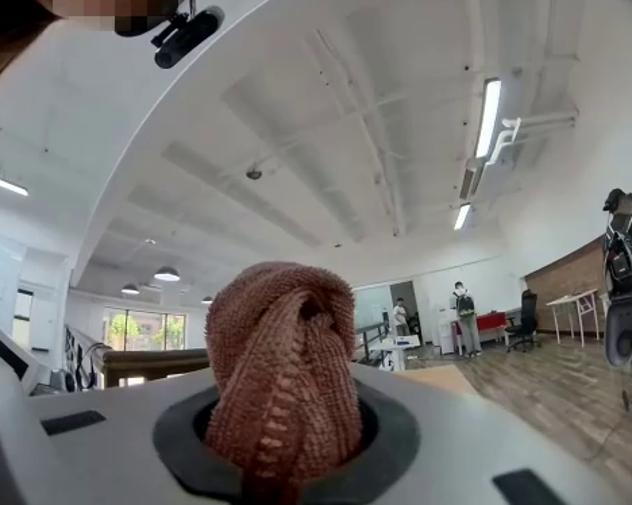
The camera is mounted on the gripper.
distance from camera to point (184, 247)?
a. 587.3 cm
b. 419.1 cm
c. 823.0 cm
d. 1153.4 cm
a
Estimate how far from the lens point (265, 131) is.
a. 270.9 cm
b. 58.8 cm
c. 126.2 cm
a
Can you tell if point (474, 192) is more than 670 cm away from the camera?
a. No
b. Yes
a
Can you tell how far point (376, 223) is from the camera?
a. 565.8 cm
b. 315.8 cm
a
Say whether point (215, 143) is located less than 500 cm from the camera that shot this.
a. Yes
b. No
a
